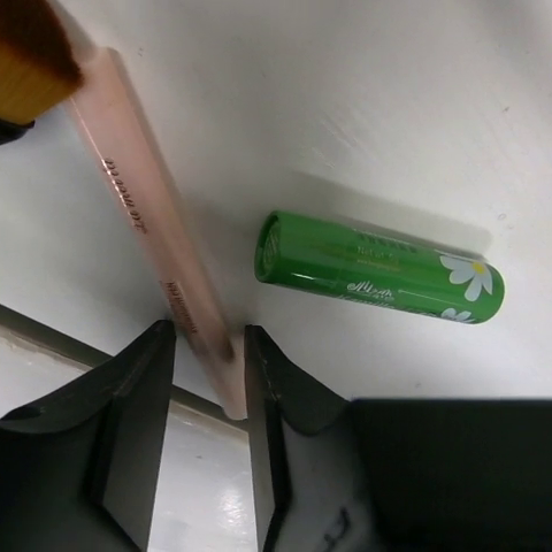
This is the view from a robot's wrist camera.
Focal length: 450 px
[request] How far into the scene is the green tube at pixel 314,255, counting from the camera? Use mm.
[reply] 110 millimeters
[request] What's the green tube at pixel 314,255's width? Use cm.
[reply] 1.8 centimeters
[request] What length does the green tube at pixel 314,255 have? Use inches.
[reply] 2.7 inches
